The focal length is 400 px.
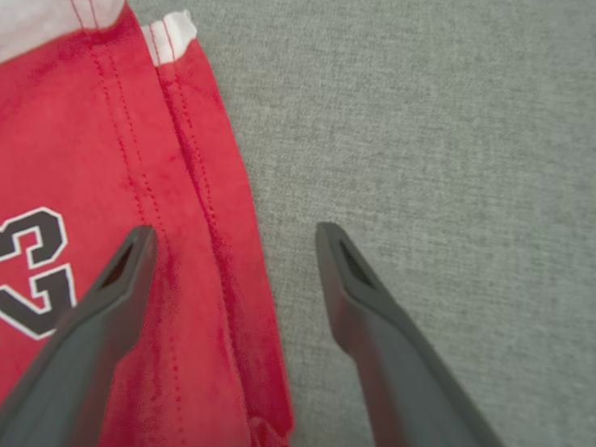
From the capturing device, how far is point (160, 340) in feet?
0.317

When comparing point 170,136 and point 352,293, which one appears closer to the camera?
point 352,293

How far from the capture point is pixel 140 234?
95 mm

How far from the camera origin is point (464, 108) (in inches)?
5.47

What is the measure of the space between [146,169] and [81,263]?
0.107 feet

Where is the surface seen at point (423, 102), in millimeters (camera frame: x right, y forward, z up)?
(40, 138, 40)

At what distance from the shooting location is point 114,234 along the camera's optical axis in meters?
0.105

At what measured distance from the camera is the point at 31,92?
11.6 centimetres

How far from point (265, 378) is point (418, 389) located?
44 millimetres

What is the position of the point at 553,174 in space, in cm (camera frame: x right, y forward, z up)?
(7.5, 13.3, 1.5)

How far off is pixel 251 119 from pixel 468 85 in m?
0.074

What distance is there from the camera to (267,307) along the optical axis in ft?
0.349

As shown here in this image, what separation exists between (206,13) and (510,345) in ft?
0.481

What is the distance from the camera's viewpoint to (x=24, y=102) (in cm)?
11.5

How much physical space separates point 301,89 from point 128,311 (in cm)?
9.3

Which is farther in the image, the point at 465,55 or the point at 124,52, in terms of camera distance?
the point at 465,55

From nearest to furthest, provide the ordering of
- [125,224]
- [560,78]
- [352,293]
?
[352,293], [125,224], [560,78]

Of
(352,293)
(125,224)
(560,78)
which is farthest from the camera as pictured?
(560,78)

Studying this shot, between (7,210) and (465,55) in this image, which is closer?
(7,210)

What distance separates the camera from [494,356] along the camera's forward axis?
0.366ft

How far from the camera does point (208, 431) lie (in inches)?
3.60

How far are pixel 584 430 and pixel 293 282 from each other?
77 millimetres

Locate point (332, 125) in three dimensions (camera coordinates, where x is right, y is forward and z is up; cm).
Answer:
(1.1, 13.2, 3.2)
